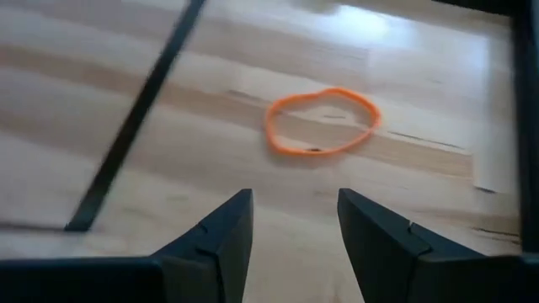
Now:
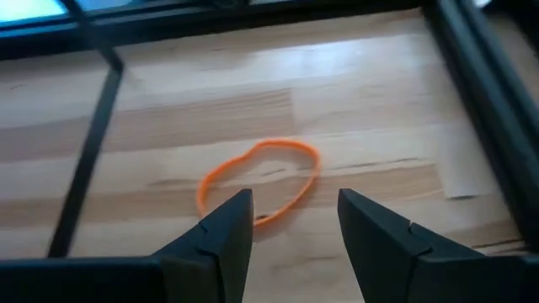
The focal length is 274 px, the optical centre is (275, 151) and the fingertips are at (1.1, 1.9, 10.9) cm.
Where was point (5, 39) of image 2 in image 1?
out of view
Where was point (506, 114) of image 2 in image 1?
out of view
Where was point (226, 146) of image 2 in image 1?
[299, 81]
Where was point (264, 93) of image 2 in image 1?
[344, 46]
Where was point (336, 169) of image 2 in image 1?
[389, 132]
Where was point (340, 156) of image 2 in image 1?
[395, 122]
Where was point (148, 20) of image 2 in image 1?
out of view
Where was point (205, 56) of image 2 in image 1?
out of view
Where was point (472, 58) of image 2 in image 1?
out of view
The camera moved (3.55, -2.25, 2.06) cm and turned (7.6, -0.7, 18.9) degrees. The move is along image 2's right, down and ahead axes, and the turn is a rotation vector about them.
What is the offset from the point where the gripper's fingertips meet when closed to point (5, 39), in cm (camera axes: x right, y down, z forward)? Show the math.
Same point in image 1: out of view, so can't triangulate
Estimated depth ≈ 21.4 cm
Right of the camera ≈ -21.3 cm
Down from the camera ≈ -8.9 cm
Offset = (right, down, depth) − fingertips = (-21.3, -8.9, 21.4) − (1.1, 1.9, 10.9) = (-22.4, -10.8, 10.5) cm
Between the fingers? no
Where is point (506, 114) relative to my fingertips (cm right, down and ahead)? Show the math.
Same point in image 1: out of view, so can't triangulate
Estimated depth ≈ 13.4 cm
Right of the camera ≈ 11.5 cm
Down from the camera ≈ -1.8 cm
Offset = (right, down, depth) − fingertips = (11.5, -1.8, 13.4) − (1.1, 1.9, 10.9) = (10.4, -3.7, 2.5) cm
Between the fingers? no
